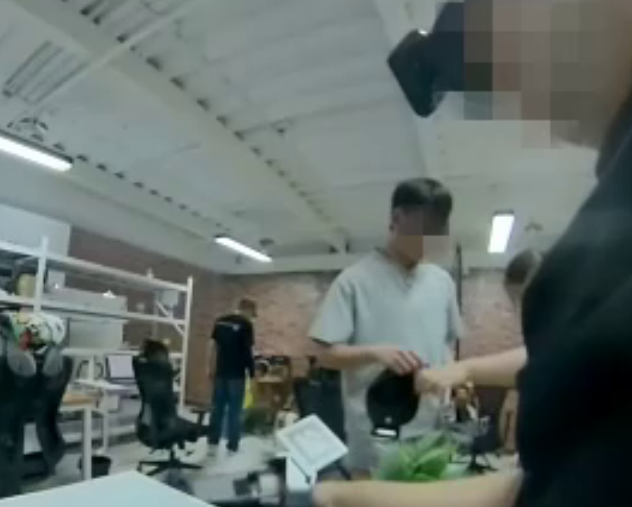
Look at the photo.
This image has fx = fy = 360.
[request] Depth-wise, how much farther is pixel 356,219 than pixel 368,152, in feet?
[reply] The gap is 5 feet.
[request] Depth-wise, how much farther is pixel 279,51 than pixel 203,15, in feet?
[reply] The gap is 1 foot.
[request] Depth-wise, how much farther is pixel 284,176 than pixel 325,58, in feet?
[reply] The gap is 5 feet.
[request] Please report the distance between the lens and pixel 99,90. Measure in feet.
[reply] Looks like 7 feet.
[request] How far would I have to move to get from pixel 279,51 to pixel 368,152 in a straight line, in feet?
[reply] Around 4 feet, point to point.
[request] How far apart, point to point, are pixel 356,219 and pixel 284,176, in feet?
[reply] roughly 4 feet
